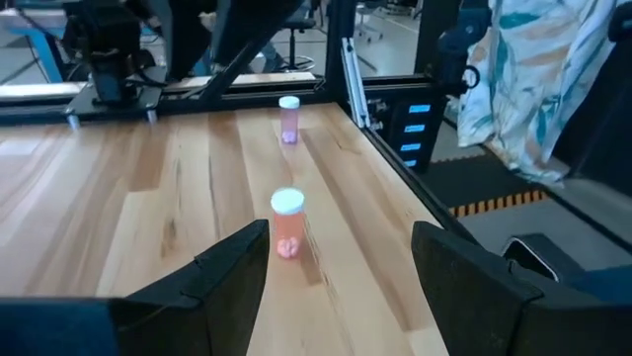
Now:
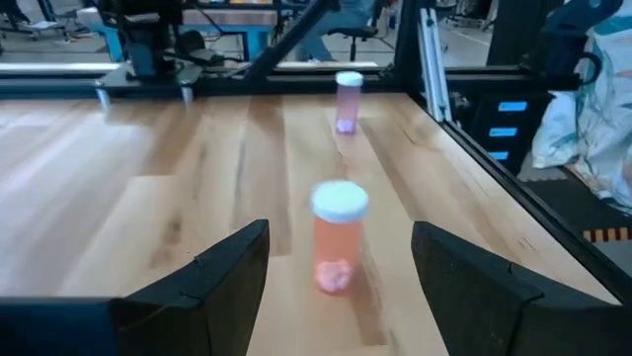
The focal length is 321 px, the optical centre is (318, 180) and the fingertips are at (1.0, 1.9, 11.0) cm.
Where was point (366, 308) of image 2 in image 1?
[310, 266]
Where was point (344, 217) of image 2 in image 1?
[293, 209]
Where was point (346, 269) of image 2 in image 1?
[295, 243]
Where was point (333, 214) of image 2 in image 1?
[286, 209]
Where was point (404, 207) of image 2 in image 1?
[334, 198]
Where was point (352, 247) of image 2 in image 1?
[298, 228]
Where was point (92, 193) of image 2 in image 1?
[98, 209]
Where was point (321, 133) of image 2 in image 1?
[270, 143]
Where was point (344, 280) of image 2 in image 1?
[294, 249]
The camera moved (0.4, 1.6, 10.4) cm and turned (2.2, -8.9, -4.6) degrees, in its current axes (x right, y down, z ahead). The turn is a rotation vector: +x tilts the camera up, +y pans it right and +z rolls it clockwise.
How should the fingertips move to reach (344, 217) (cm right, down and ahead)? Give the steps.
Same point in image 1: (293, 209)
Lens distortion: small
Corrected for the turn = (293, 209) rotated by (-2.2, 8.9, 4.6) degrees = (340, 221)
Parallax in x = 340 - 344 = -4 px, too small to triangulate
Estimated depth ≈ 14.8 cm
Right of the camera = (x - centre x) · depth / focal length = (344 - 318) · 14.8 / 321 = 1.2 cm
Down from the camera = (y - centre y) · depth / focal length = (217 - 180) · 14.8 / 321 = 1.7 cm
From the fingertips = (right, down, depth) - fingertips = (1.2, 1.7, 14.8) - (1.0, 1.9, 11.0) = (0.2, -0.2, 3.8) cm
Would the fingertips close on that exact spot? no
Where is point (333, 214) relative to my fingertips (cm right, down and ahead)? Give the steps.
Same point in image 1: (286, 209)
Lens distortion: small
Corrected for the turn = (286, 209) rotated by (-2.2, 8.9, 4.6) degrees = (333, 221)
Parallax in y = 221 - 214 = 7 px, too small to triangulate
Estimated depth ≈ 14.9 cm
Right of the camera = (x - centre x) · depth / focal length = (333 - 318) · 14.9 / 321 = 0.7 cm
Down from the camera = (y - centre y) · depth / focal length = (214 - 180) · 14.9 / 321 = 1.6 cm
From the fingertips = (right, down, depth) - fingertips = (0.7, 1.6, 14.9) - (1.0, 1.9, 11.0) = (-0.3, -0.3, 3.9) cm
Would the fingertips close on that exact spot? no
